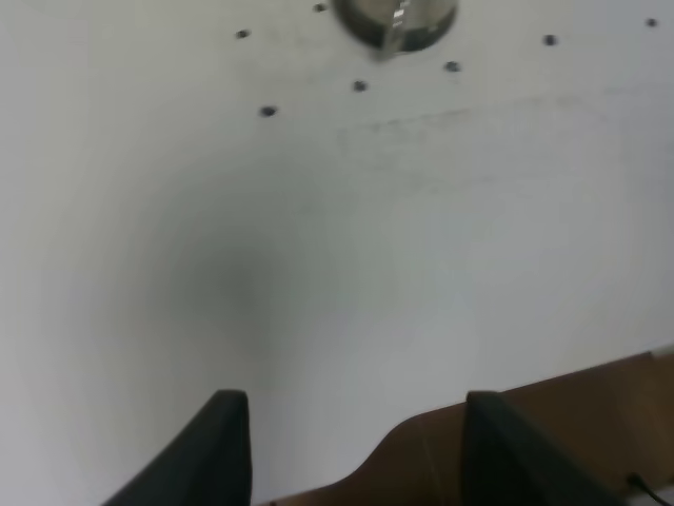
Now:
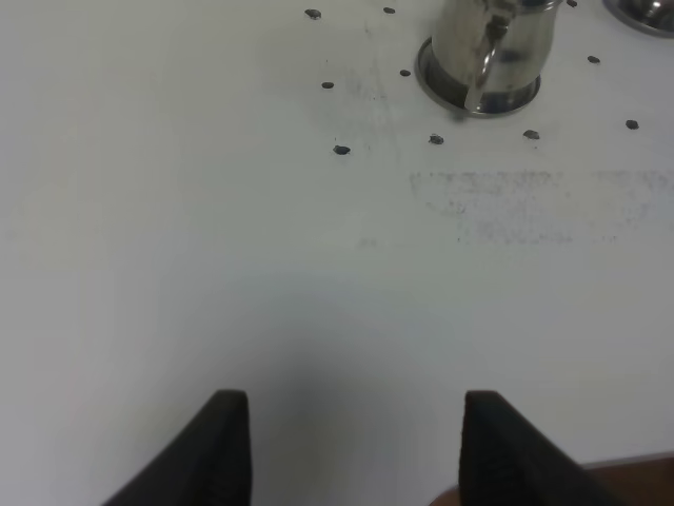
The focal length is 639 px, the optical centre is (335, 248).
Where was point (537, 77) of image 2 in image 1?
[455, 3]
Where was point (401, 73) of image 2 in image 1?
[317, 8]
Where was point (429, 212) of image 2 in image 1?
[357, 170]
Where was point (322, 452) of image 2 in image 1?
[282, 423]
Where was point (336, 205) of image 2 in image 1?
[268, 175]
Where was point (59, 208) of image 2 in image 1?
out of view
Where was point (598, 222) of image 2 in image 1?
[516, 158]
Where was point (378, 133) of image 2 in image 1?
[301, 85]
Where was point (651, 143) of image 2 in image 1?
[569, 60]
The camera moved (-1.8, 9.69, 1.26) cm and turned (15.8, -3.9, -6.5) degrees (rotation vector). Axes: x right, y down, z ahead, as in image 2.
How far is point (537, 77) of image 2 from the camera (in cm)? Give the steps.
Same point in image 1: (455, 3)
Lens distortion: small
Corrected for the turn = (455, 3) rotated by (-15.8, 3.9, 6.5) degrees = (508, 204)
Disparity in y = 204 - 77 = 127 px
Pixels from centre = 204 - 248 = -44 px
Depth = (focal length · move down - pixels from centre · move ahead) / disparity = (639 · 9.69 - (-44) · 1.26) / 127 = (6191.91 - (-55.44)) / 127 = 6247.35 / 127 = 49.2 cm
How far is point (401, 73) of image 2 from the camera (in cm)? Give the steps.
Same point in image 1: (317, 8)
Lens distortion: small
Corrected for the turn = (317, 8) rotated by (-15.8, 3.9, 6.5) degrees = (376, 196)
Disparity in y = 196 - 73 = 123 px
Pixels from centre = 196 - 248 = -52 px
Depth = (focal length · move down - pixels from centre · move ahead) / disparity = (639 · 9.69 - (-52) · 1.26) / 123 = (6191.91 - (-65.52)) / 123 = 6257.43 / 123 = 50.9 cm
